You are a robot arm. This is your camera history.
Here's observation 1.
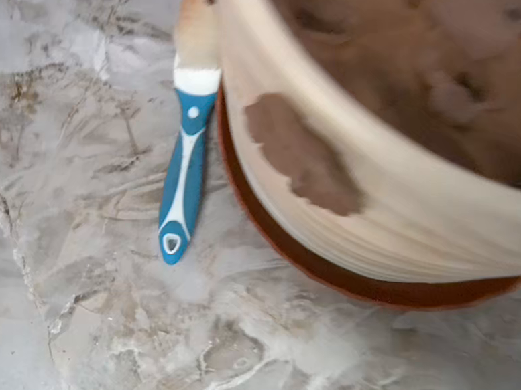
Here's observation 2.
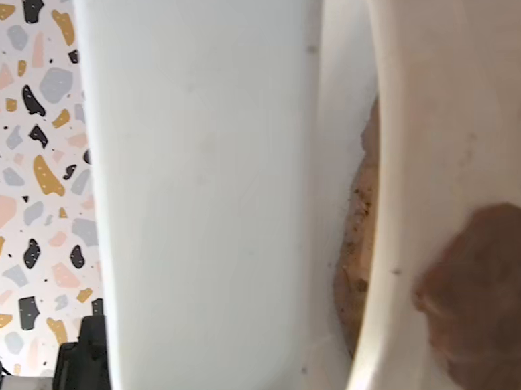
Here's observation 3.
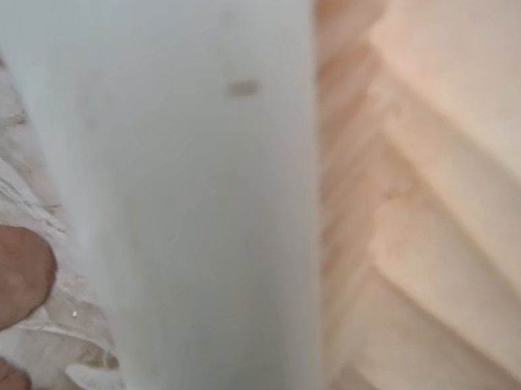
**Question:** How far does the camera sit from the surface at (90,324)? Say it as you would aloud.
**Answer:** Seven inches

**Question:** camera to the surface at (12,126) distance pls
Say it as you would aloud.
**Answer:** Seven inches

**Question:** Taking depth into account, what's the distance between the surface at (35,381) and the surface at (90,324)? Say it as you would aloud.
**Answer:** One inch

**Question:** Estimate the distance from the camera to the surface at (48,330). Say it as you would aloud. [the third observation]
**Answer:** Six inches

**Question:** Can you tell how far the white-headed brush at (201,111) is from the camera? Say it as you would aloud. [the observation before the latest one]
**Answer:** Two inches

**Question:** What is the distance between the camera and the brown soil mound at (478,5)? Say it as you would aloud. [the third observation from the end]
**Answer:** Seven inches

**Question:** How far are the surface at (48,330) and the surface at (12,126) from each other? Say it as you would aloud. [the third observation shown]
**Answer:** Three inches

